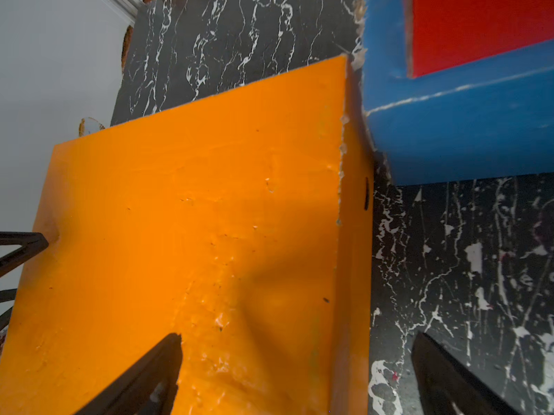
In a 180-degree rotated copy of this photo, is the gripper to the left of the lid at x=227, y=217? yes
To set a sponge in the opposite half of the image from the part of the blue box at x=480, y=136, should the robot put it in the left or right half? left
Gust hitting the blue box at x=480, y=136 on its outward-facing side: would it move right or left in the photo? left
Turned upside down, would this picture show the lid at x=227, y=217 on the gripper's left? no
